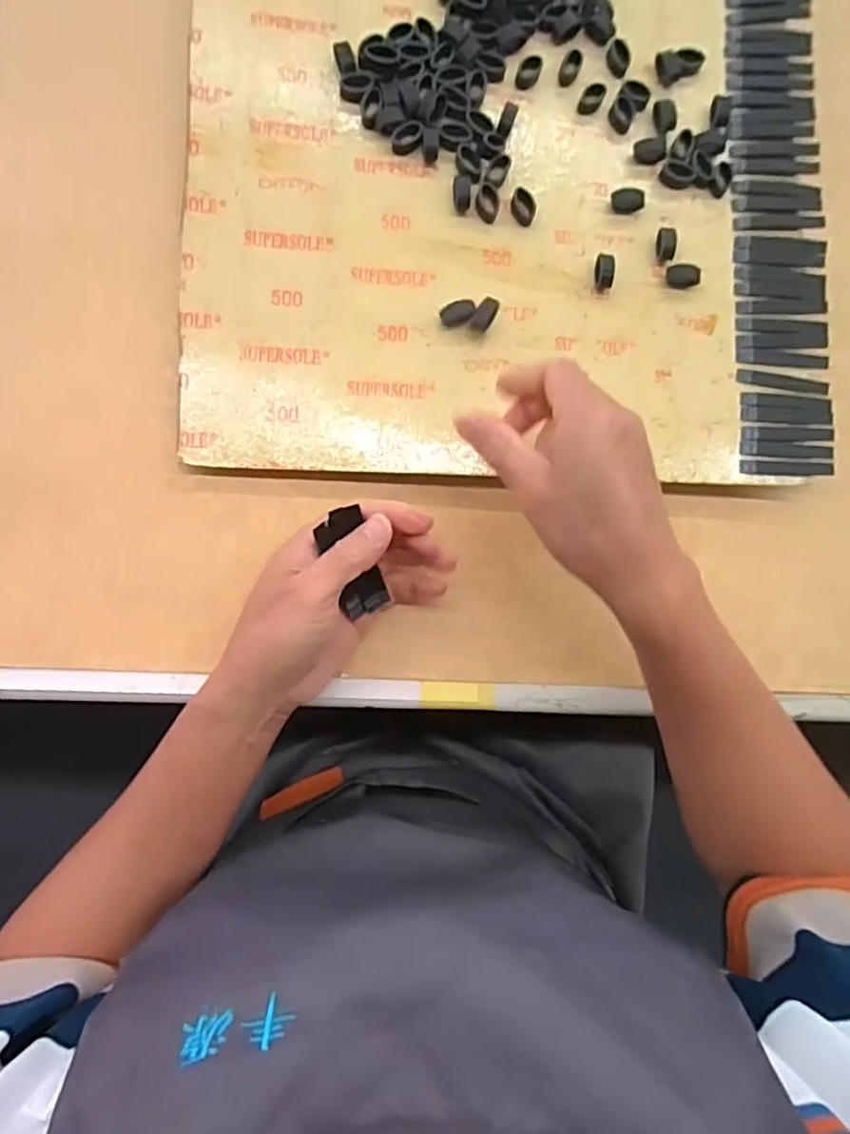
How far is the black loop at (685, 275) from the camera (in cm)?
40.0
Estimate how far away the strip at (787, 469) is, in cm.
39.8
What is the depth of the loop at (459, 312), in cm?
38.2
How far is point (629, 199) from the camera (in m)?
0.398
